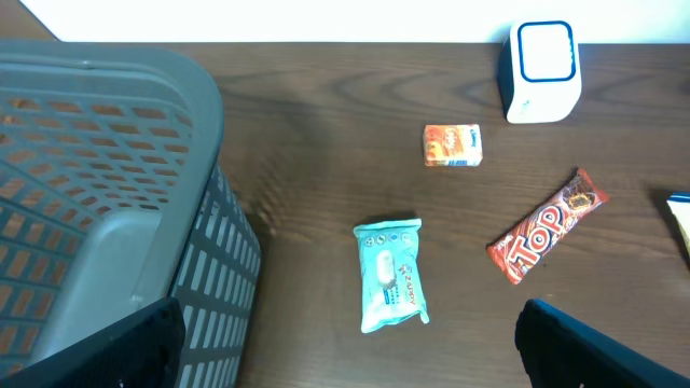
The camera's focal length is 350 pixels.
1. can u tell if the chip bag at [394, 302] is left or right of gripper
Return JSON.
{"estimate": "right"}
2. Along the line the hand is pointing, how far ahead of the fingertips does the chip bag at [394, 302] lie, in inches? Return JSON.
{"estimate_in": 9.0}
